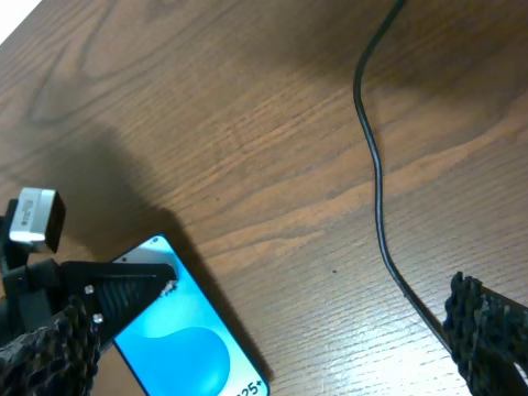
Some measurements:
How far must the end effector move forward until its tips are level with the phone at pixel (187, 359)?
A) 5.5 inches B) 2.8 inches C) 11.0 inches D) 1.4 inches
A
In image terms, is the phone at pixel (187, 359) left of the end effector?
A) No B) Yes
B
